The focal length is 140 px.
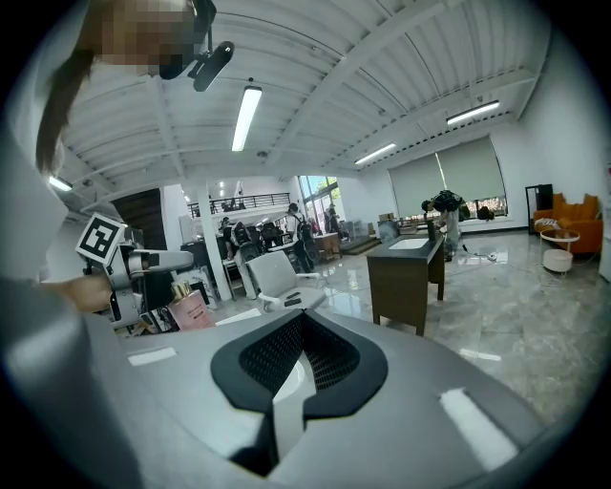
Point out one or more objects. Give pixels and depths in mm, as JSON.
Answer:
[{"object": "bottle", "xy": [195, 310], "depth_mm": 207}]

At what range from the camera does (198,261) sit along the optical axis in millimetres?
2593

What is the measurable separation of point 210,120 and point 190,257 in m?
2.398

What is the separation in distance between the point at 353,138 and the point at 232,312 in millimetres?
4232

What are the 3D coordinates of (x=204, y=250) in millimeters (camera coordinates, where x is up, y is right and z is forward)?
(-243, -2216, 2745)

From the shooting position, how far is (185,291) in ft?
0.684

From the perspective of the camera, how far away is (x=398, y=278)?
2.940ft

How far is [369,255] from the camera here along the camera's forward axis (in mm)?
1072

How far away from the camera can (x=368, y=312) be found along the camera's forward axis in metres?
1.439

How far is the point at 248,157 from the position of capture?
9.087 ft

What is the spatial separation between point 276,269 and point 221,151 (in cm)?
251.5

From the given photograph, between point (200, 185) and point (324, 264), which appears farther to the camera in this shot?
point (324, 264)

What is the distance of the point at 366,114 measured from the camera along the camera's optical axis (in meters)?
1.991

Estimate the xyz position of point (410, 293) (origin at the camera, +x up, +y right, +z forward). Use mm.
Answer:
(-373, 715, 832)

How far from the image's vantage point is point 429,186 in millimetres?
3306

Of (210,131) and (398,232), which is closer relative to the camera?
(210,131)

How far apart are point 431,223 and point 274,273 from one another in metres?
1.457

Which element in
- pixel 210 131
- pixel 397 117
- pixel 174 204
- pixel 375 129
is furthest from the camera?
pixel 174 204
